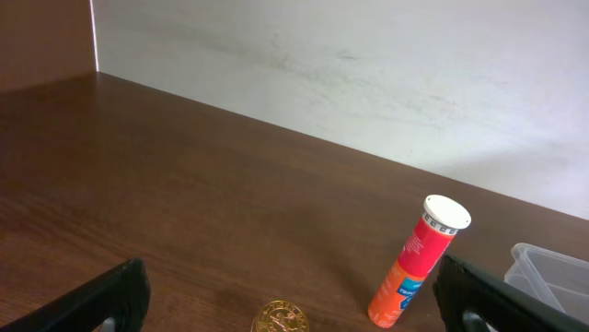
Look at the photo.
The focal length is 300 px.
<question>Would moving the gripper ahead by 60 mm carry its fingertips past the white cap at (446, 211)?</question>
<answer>no</answer>
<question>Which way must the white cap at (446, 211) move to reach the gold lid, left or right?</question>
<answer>left</answer>
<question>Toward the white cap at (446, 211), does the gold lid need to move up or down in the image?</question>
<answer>up</answer>
